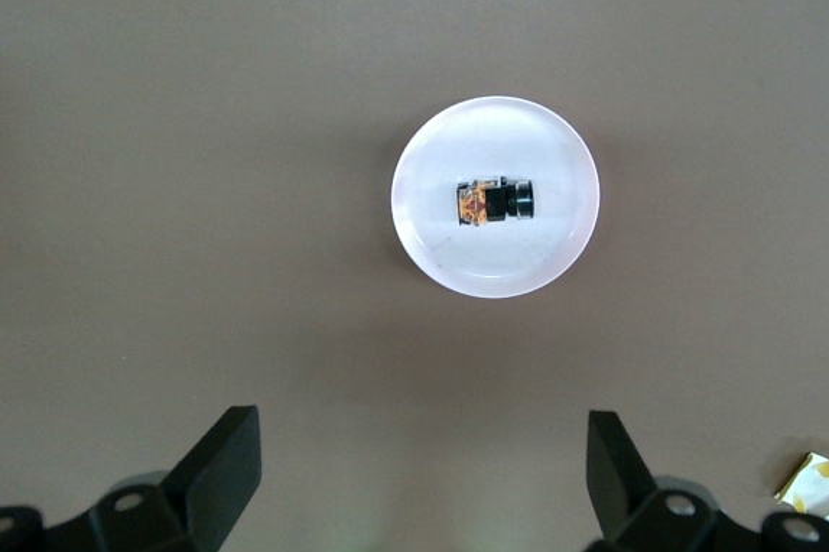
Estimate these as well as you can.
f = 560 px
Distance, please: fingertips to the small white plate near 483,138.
14.1 inches

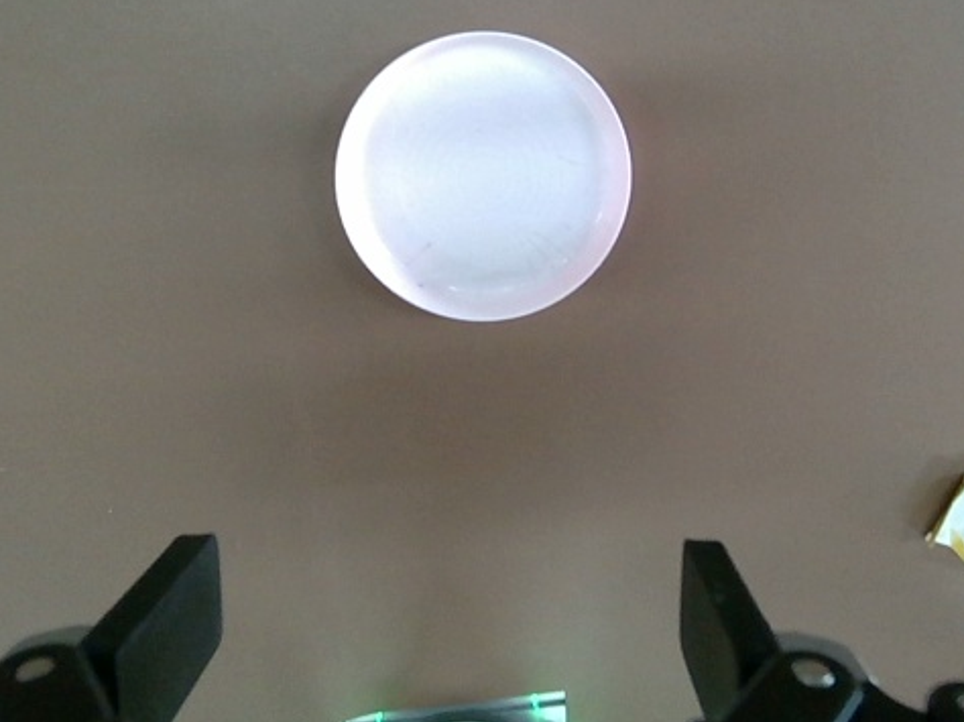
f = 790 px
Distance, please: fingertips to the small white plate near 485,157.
14.3 inches

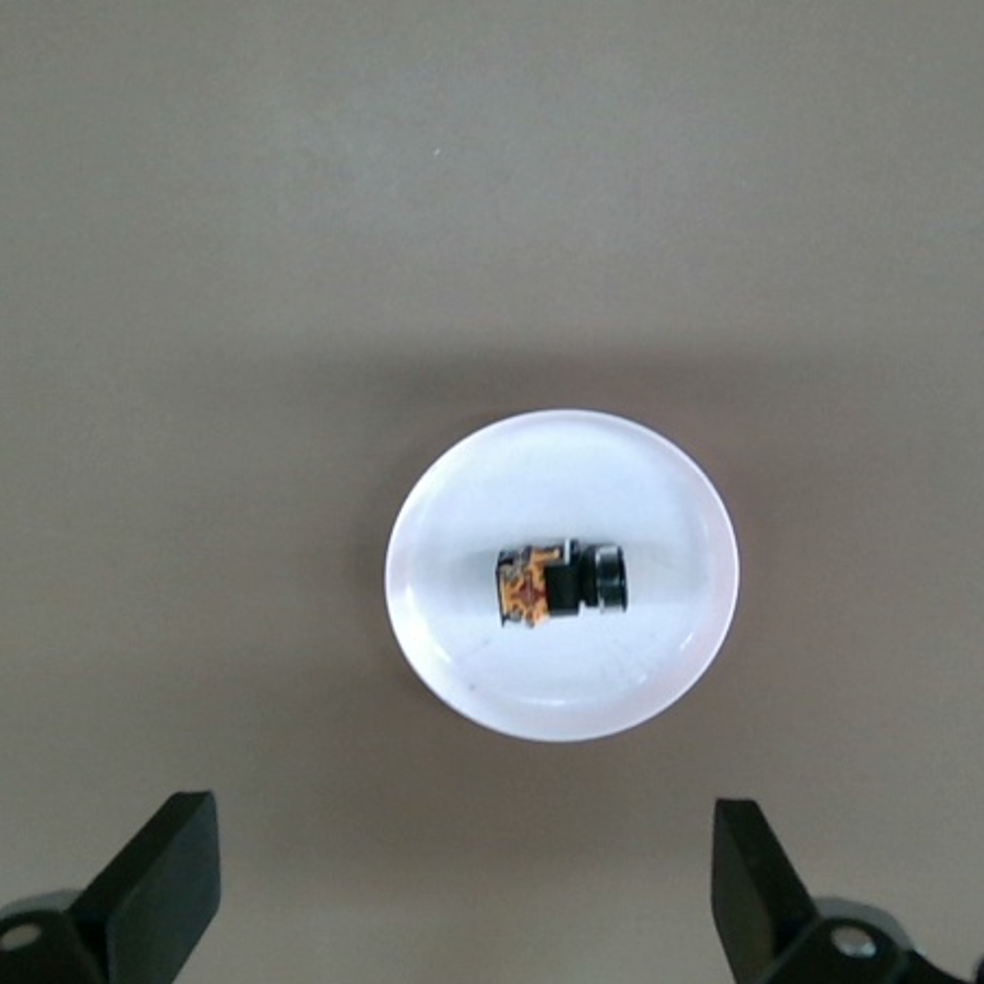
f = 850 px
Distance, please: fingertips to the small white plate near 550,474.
11.4 inches

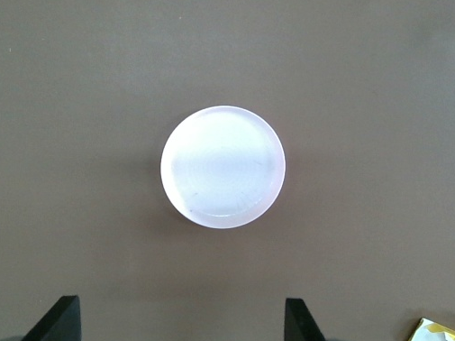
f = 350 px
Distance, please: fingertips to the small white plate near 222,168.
14.9 inches

